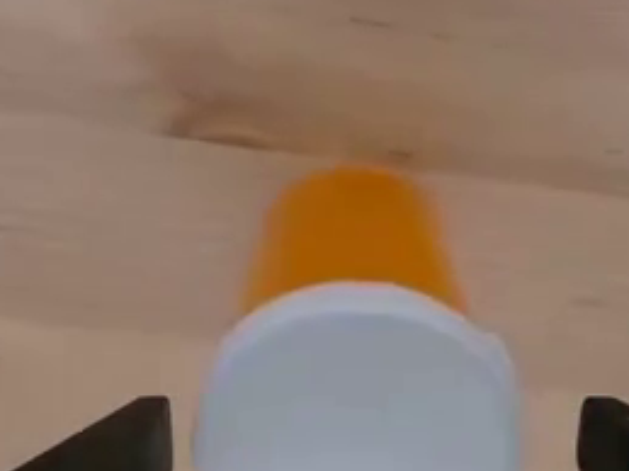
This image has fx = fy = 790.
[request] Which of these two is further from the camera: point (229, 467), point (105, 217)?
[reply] Point (105, 217) is more distant.
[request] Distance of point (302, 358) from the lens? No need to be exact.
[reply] 10 centimetres, roughly.
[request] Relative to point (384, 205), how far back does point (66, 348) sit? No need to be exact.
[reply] by 3 centimetres
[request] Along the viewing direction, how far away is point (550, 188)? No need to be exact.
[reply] Around 16 centimetres.
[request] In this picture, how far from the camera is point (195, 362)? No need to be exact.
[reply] Close to 18 centimetres.
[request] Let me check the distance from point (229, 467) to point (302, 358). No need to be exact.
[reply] Best guess: 2 centimetres.
